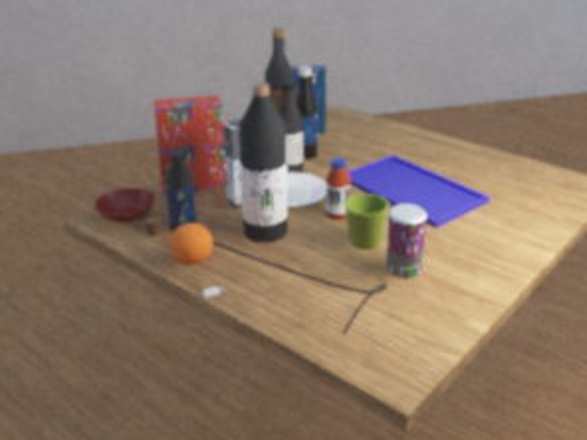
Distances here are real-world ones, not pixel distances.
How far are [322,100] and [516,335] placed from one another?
1262 mm

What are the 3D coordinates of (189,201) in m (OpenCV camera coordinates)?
(-0.205, -0.040, 1.349)

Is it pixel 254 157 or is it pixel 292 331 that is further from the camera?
pixel 254 157

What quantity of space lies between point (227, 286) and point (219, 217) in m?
0.253

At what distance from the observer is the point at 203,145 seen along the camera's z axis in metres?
1.485

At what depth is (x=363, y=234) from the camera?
128.7 centimetres

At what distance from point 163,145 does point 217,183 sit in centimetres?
15.1

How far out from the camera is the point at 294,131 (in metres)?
1.522

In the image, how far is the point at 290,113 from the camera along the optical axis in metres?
1.508

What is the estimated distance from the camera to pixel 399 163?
1646mm

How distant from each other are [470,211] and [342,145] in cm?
44.7

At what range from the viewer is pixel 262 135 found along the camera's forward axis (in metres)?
1.226

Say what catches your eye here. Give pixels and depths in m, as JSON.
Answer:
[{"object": "bottle", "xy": [308, 111], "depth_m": 1.618}, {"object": "cup", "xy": [365, 224], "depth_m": 1.271}]

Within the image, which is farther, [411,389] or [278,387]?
[278,387]

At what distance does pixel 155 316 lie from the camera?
263.5 cm

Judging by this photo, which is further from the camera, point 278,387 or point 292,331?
point 278,387

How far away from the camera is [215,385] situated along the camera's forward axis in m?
2.307

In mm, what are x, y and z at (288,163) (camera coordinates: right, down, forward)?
(-11, -133, 1559)
